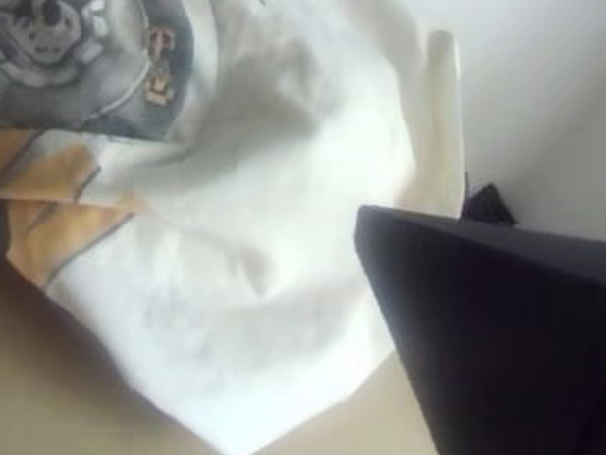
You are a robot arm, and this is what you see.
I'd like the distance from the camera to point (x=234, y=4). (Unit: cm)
23.8
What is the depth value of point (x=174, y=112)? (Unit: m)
0.216
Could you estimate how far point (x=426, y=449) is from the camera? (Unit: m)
0.291
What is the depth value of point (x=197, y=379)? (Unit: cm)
19.8
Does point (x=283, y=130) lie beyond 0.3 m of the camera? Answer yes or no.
No.
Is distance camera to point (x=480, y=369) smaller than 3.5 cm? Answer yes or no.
No.
